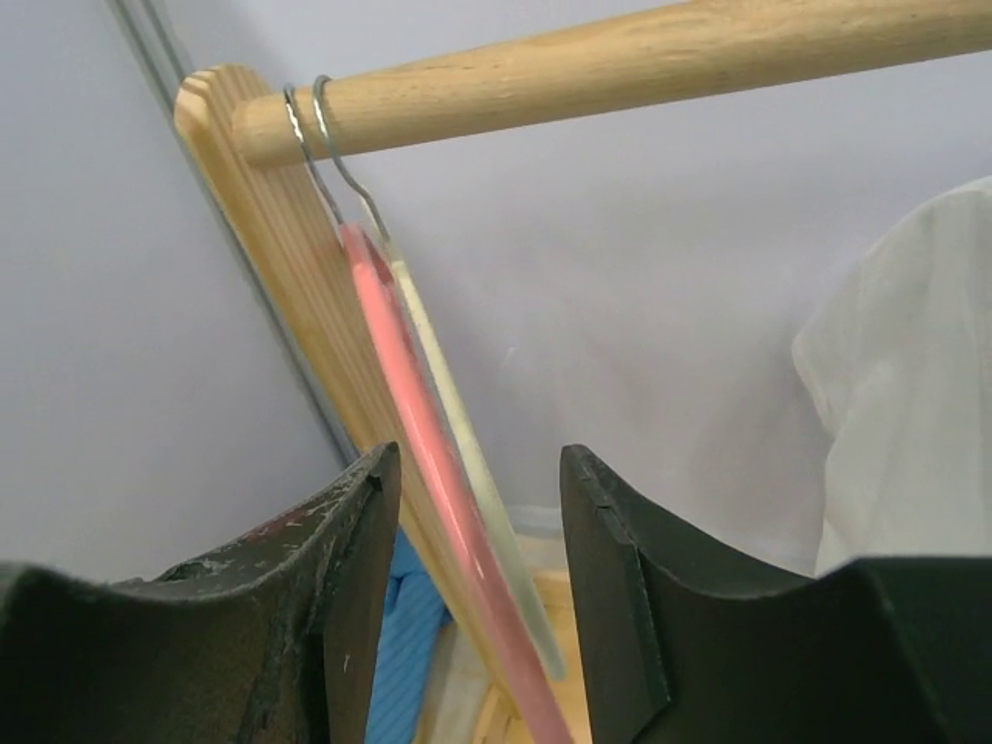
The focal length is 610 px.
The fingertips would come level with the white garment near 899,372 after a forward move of 14.3 cm.
